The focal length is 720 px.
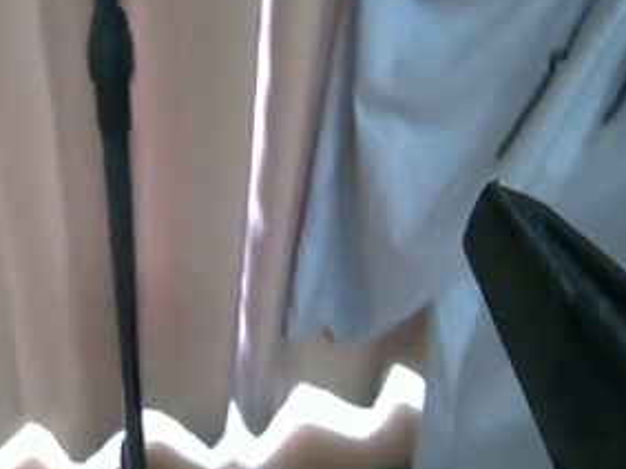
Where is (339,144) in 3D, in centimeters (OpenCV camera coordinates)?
(2.5, -9.8, 82.0)

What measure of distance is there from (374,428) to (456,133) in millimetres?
677

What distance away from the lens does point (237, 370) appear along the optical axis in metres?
1.117

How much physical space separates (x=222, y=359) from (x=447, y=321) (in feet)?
1.362

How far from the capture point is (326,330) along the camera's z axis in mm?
1055

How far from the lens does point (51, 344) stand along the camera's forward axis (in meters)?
0.994

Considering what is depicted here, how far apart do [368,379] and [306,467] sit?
0.177 metres

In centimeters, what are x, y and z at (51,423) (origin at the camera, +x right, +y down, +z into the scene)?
(-43.1, 31.7, 114.4)

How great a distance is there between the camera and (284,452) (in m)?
1.204

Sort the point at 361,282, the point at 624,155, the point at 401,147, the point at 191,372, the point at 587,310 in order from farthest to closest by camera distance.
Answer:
1. the point at 191,372
2. the point at 361,282
3. the point at 401,147
4. the point at 624,155
5. the point at 587,310

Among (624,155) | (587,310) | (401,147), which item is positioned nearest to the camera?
(587,310)

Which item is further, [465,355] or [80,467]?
[80,467]

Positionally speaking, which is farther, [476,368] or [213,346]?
[213,346]

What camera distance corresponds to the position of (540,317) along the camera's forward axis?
142 millimetres

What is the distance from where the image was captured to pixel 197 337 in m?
1.053

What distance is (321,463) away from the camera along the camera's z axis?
47.33 inches

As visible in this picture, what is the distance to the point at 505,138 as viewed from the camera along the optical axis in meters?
0.615

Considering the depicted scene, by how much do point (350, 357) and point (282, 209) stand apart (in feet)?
1.207

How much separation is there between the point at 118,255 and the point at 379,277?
325 mm

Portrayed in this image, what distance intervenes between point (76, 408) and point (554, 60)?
0.872m

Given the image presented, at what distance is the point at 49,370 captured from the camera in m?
1.041

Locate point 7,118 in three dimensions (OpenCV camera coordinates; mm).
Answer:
(-322, -125, 725)
